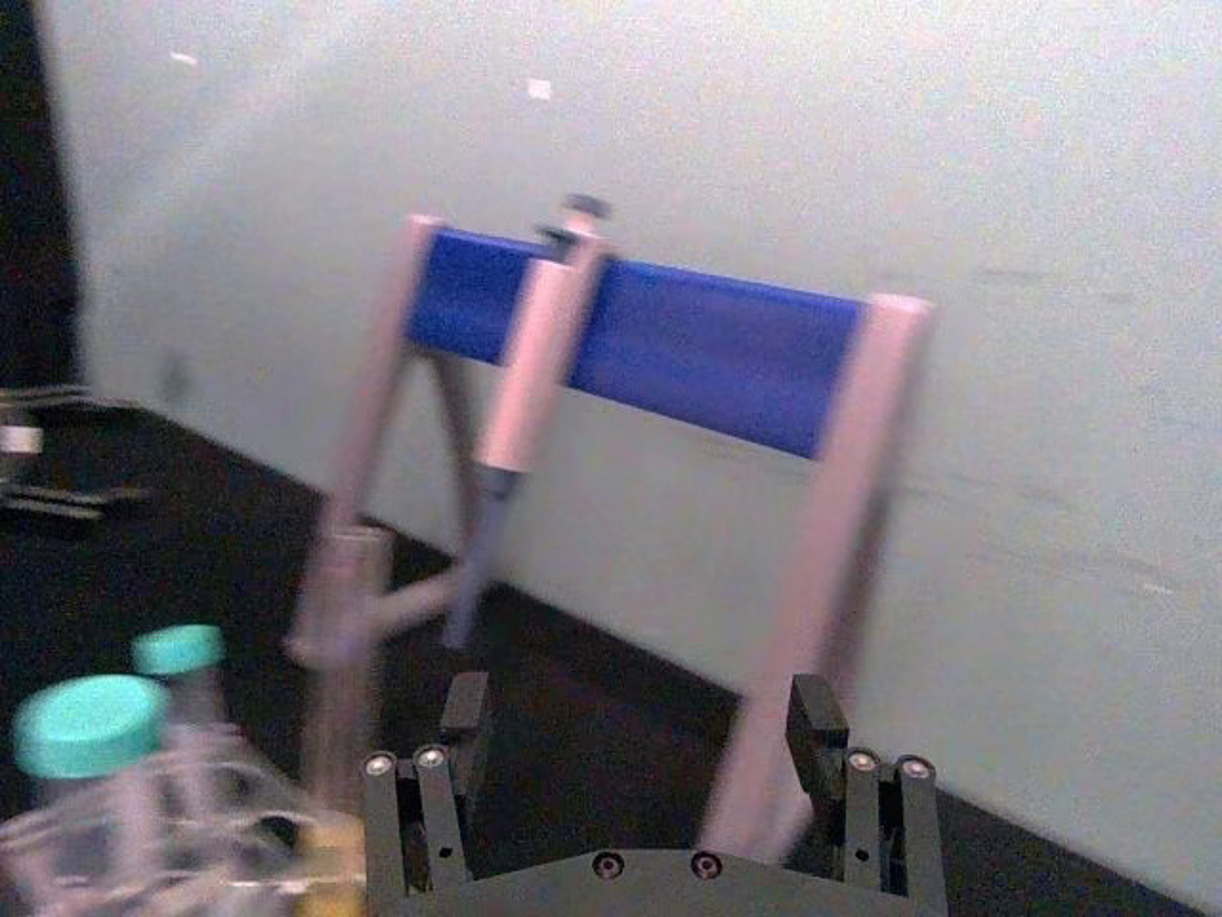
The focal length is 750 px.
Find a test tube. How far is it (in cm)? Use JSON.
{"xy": [180, 658], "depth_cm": 26.0}
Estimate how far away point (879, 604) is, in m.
0.434
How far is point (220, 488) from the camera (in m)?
0.683
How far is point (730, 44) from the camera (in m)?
0.422
